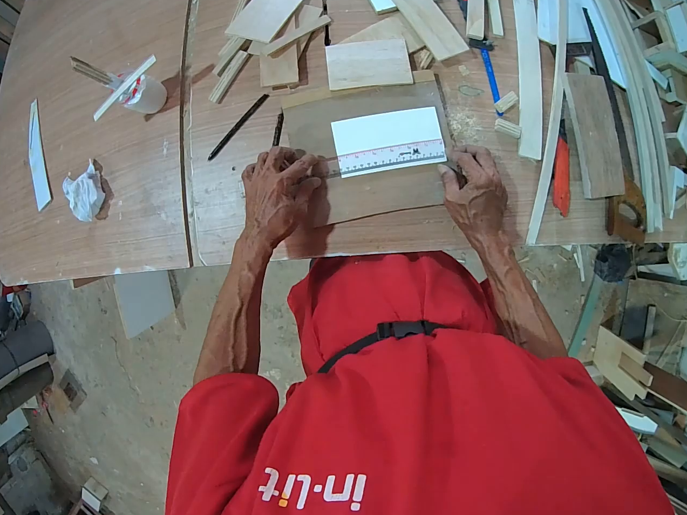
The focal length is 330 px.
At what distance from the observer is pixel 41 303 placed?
4.689 ft

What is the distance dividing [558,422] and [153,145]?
68.2 cm

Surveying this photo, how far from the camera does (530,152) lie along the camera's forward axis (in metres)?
0.458

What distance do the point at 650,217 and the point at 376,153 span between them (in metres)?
0.563

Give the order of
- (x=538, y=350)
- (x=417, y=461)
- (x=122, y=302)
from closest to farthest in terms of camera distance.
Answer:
(x=417, y=461) < (x=538, y=350) < (x=122, y=302)

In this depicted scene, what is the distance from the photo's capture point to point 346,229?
0.503 m

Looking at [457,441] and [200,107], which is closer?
[457,441]

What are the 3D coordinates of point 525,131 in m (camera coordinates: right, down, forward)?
(0.292, -0.208, 0.452)

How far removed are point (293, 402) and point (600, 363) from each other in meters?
1.734

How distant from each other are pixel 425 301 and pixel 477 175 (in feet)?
0.577

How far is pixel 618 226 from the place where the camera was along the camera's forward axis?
0.450m

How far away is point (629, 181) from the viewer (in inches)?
16.98

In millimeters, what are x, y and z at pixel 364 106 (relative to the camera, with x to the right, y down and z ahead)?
(30, -222, 454)

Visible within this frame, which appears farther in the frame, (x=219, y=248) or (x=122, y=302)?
(x=122, y=302)

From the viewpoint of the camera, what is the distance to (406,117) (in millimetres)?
448

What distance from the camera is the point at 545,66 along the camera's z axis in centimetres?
42.8

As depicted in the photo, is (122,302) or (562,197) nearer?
(562,197)

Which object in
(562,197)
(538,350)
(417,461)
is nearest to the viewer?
(417,461)

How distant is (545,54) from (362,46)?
0.324 m

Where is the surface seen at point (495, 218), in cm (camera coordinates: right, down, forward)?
(19.7, -5.2, 40.1)

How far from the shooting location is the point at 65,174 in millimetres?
520

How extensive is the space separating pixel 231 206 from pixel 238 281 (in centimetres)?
17.1

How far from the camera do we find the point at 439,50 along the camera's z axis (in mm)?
419
